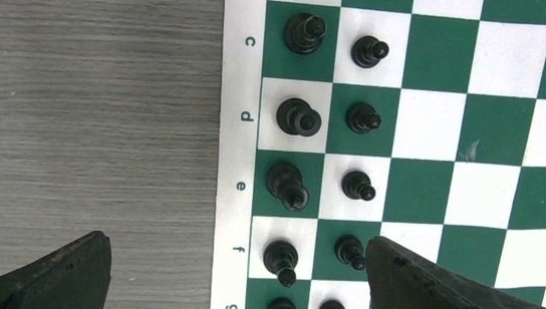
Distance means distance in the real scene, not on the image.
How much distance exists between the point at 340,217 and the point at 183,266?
0.304ft

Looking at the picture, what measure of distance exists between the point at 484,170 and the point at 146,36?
19.6cm

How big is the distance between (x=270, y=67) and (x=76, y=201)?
0.407 feet

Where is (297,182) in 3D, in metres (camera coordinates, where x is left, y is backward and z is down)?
(-0.011, -0.210, 0.014)

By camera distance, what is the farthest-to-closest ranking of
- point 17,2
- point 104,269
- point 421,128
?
point 421,128
point 17,2
point 104,269

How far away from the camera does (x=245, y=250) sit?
0.788 feet

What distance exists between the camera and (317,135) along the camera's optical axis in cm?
23.4

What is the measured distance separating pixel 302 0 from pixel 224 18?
0.040 metres

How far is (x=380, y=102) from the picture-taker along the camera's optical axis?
23.6cm

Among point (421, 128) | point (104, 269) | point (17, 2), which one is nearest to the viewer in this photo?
point (104, 269)

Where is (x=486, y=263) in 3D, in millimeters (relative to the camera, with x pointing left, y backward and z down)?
(-127, -261, 65)

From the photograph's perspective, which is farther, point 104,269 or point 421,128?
point 421,128

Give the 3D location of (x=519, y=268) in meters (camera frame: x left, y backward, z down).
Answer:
(-0.148, -0.265, 0.069)

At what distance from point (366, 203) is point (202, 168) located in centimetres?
9.3

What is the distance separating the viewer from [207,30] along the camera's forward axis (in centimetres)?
21.9

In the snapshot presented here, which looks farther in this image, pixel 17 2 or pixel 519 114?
pixel 519 114

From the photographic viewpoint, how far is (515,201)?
0.257 metres

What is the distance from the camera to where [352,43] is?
22.9cm

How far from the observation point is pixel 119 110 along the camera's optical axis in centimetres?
21.9

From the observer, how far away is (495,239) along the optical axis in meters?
0.259

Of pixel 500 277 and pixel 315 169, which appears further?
pixel 500 277

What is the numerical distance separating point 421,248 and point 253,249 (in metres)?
0.098

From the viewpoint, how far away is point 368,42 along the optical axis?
223 mm
